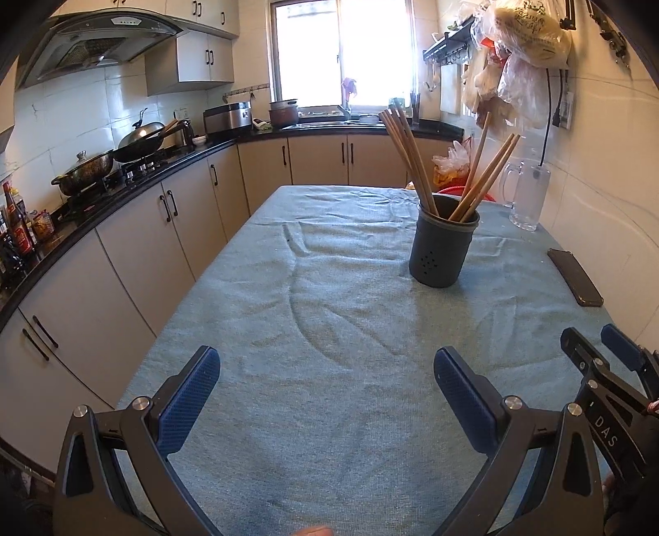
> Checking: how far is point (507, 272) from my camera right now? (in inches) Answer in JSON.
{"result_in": 13}
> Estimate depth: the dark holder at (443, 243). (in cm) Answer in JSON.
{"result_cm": 28}
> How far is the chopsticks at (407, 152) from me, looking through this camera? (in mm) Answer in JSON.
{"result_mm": 254}
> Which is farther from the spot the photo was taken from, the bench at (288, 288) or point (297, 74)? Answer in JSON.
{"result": "point (297, 74)"}
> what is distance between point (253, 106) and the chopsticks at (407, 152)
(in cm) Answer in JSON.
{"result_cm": 204}
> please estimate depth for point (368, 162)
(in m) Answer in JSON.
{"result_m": 1.42}
